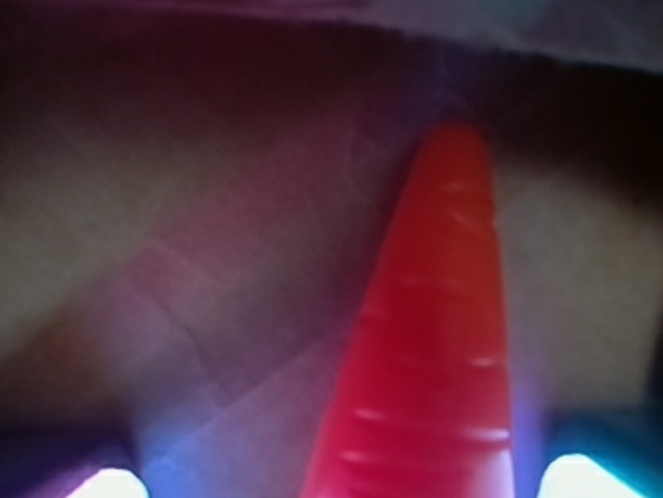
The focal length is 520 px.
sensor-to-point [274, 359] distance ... 2.5 inches
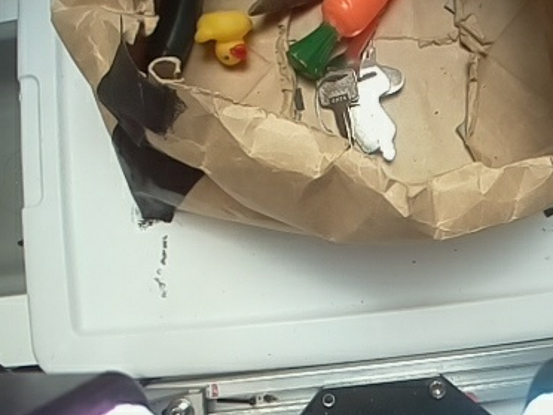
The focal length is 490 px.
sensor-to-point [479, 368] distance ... 10.4 inches
